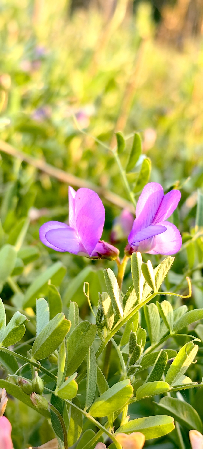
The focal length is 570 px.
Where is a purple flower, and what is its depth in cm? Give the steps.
Position in the image: (80, 228)
Edge pixels: (79, 255), (82, 187)
Span in the image = sqrt((82 - 79)^2 + (255 - 187)^2) = 68 px
True span ≈ 1.9 cm
Depth = focal length * true span / span in the image = 570 * 1.9 / 68 = 15.9 cm
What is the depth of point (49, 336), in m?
0.144
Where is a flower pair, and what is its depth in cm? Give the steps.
Position in the image: (93, 225)
Edge pixels: (39, 232), (174, 225)
Span in the image = sqrt((174 - 39)^2 + (232 - 225)^2) = 135 px
True span ≈ 3.7 cm
Depth = focal length * true span / span in the image = 570 * 3.7 / 135 = 15.6 cm
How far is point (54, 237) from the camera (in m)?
0.159
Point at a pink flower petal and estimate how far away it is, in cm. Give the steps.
Position in the image: (89, 218)
Edge pixels: (86, 188), (90, 255)
Span in the image = sqrt((90 - 86)^2 + (255 - 188)^2) = 67 px
True span ≈ 1.8 cm
Depth = focal length * true span / span in the image = 570 * 1.8 / 67 = 15.3 cm
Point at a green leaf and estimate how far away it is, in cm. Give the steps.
Position in the image: (90, 377)
Edge pixels: (88, 408), (91, 346)
Span in the image = sqrt((91 - 88)^2 + (408 - 346)^2) = 62 px
True span ≈ 1.6 cm
Depth = focal length * true span / span in the image = 570 * 1.6 / 62 = 14.7 cm
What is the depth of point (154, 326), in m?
0.163
